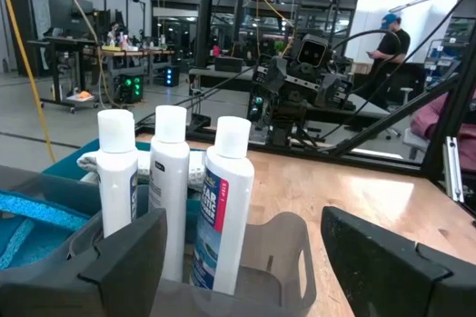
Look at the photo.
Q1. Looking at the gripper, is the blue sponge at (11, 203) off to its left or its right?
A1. Left.

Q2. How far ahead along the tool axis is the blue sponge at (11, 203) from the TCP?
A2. 14.3 centimeters.

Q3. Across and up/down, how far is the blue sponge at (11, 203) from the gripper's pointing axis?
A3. Left: 19.8 centimeters, down: 6.9 centimeters.

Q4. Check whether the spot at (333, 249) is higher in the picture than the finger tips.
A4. No.

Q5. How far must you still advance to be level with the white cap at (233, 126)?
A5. 12.8 centimeters.

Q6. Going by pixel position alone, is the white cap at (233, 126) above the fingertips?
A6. Yes.

